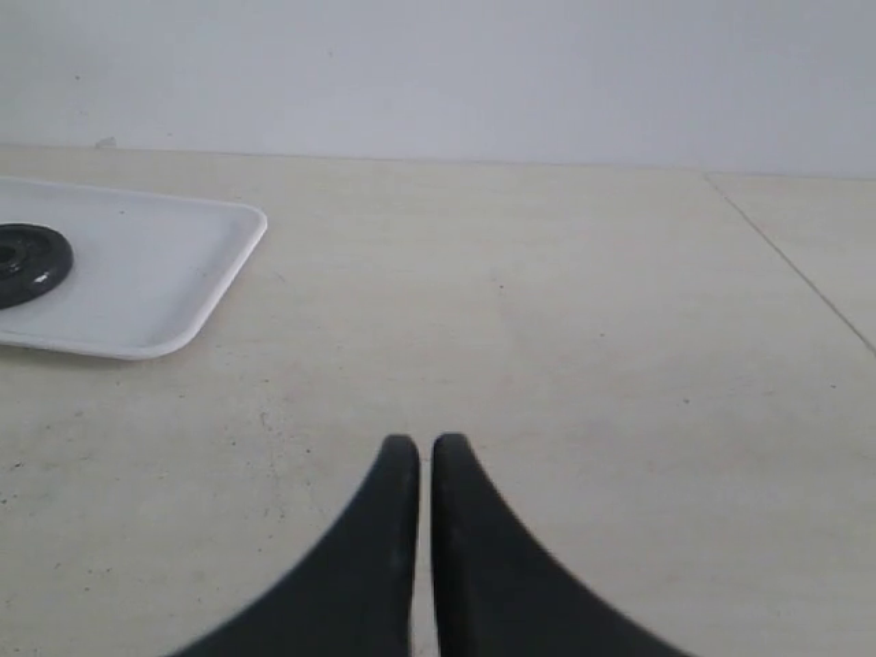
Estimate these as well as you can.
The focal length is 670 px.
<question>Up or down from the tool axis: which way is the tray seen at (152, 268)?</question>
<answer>down</answer>
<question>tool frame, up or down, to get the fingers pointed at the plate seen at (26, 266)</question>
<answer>down</answer>
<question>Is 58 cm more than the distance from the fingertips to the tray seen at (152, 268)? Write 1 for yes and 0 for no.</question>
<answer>1</answer>
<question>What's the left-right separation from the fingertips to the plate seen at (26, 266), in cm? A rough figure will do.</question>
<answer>left: 26 cm</answer>
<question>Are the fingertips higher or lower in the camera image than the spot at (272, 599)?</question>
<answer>higher</answer>
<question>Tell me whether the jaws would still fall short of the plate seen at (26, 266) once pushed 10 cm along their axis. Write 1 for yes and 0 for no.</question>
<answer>1</answer>
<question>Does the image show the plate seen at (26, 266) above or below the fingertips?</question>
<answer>above</answer>
